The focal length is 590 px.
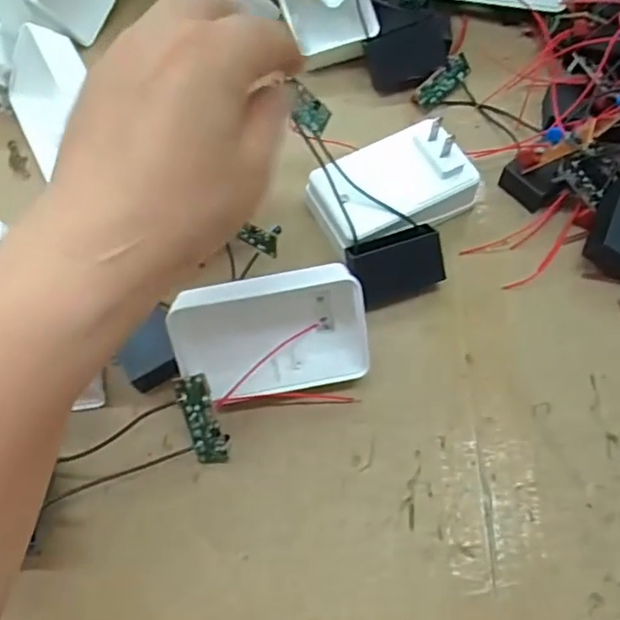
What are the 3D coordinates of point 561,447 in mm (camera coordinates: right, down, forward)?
(123, 67, 287)

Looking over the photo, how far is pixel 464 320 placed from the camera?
0.32m

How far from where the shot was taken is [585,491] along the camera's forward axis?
0.28 metres

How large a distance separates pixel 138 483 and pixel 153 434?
0.02 meters

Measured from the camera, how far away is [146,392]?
307 mm

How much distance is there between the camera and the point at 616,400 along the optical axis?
0.29 meters

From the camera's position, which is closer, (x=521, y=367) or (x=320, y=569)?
(x=320, y=569)

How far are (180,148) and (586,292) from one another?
0.24 metres

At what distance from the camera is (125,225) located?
175mm

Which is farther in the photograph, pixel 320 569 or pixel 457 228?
pixel 457 228

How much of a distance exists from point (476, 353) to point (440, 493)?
0.245 ft

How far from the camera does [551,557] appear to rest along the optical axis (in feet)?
0.87

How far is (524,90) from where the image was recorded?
370mm

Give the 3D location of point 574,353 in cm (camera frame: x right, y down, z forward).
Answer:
(13.8, 2.3, 30.7)

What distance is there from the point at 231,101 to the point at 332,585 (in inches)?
8.17

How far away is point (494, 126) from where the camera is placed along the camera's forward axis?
14.65 inches

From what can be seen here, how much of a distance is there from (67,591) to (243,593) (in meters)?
0.08

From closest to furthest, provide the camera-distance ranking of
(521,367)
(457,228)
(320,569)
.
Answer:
(320,569) → (521,367) → (457,228)

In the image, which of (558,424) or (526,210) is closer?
(558,424)

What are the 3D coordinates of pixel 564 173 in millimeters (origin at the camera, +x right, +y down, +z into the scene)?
(139, -74, 321)

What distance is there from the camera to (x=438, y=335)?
1.029 feet

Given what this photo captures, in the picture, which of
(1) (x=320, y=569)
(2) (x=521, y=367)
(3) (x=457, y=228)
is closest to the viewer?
(1) (x=320, y=569)

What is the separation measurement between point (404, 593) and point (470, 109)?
288 mm
